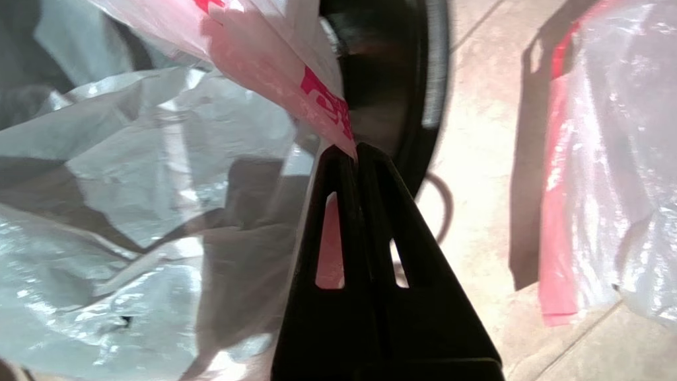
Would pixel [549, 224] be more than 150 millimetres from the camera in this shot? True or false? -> true
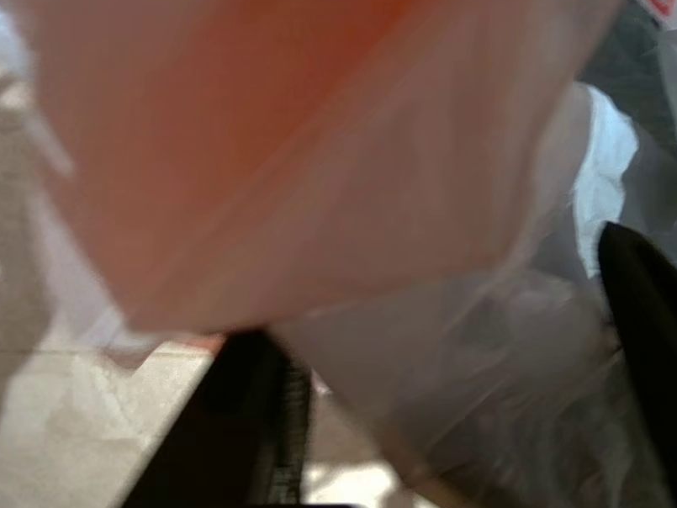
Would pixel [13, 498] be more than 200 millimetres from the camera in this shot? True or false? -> true
